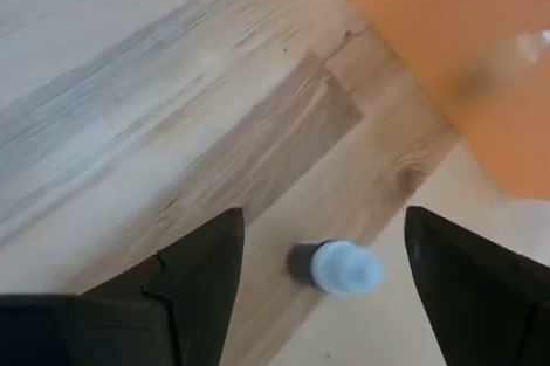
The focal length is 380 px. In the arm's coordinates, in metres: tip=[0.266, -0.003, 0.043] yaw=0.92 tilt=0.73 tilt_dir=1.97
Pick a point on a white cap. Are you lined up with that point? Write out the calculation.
White cap: at (345, 268)
Going straight down, the gripper lands at: (269, 237)
Error right in the picture ≈ 0.012 m
Error up in the picture ≈ -0.012 m
Picture right, in the arm's axes = (cos(yaw), sin(yaw)) = (cos(0.92), sin(0.92)) = (0.606, 0.796)
Picture up, in the arm's axes = (-sin(yaw), cos(yaw)) = (-0.796, 0.606)
Move = error right × picture right + error up × picture up = 0.012 × (0.606, 0.796) + (-0.012) × (-0.796, 0.606) = (0.017, 0.002) m
Target = tip + move = (0.266, -0.003) + (0.017, 0.002) = (0.283, -0.001) m
Distance to move = √(0.017² + 0.002²) = 0.017 m
Lined up (within 0.02 m)? 0.017 < 0.02, so yes
